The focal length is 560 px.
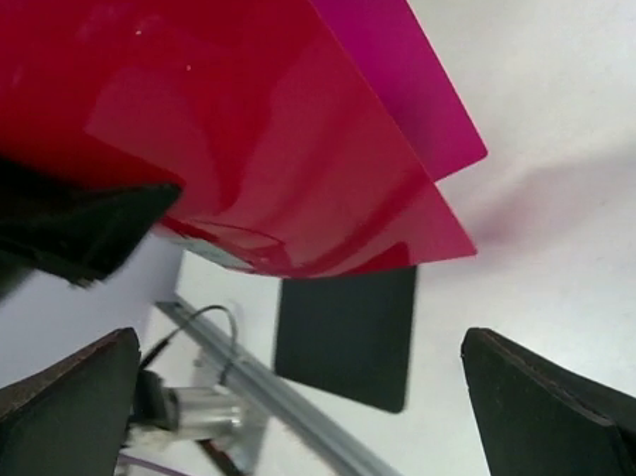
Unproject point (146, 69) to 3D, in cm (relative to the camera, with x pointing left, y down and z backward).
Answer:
(8.2, -8.0, -26.6)

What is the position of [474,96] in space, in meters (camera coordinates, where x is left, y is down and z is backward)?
(-0.133, -0.120, -0.480)

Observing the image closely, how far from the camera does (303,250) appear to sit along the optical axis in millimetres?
423

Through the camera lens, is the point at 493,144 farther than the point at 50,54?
Yes

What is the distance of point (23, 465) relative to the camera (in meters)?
0.086

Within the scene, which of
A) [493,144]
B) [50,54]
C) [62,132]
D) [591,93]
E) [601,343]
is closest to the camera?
[50,54]

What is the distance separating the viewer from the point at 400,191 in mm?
343

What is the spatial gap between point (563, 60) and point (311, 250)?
236 mm

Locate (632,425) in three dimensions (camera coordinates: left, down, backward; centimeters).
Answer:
(-4.6, 2.7, -8.0)

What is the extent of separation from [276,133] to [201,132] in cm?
4.1

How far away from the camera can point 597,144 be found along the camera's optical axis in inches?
15.34

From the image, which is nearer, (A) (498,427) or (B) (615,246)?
(A) (498,427)

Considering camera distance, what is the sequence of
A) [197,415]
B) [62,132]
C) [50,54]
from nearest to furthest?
[50,54], [62,132], [197,415]

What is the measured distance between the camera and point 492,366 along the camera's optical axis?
0.415ft

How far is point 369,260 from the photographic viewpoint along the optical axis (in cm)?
42.6

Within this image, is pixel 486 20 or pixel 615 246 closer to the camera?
pixel 615 246

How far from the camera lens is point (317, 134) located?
306mm

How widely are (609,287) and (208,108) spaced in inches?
11.04

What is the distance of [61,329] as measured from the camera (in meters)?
0.867

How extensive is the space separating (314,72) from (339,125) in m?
0.039

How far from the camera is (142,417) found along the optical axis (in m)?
0.605

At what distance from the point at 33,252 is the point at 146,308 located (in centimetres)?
61.6

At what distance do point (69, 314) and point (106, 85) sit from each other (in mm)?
692
